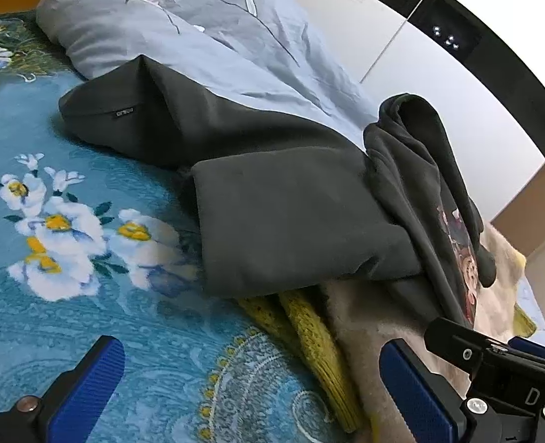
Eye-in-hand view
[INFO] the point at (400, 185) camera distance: 260 mm
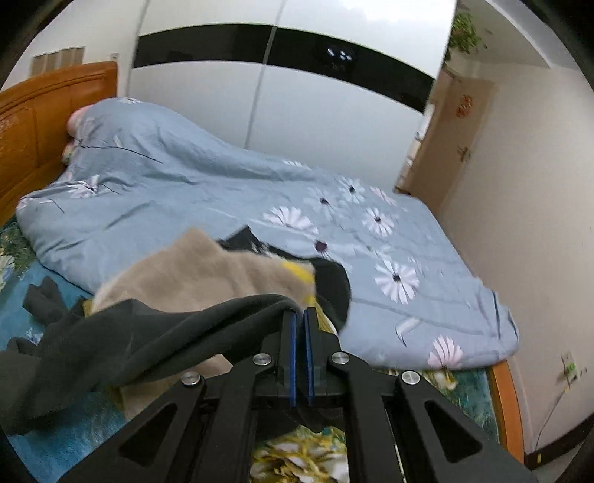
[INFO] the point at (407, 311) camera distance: 468 mm
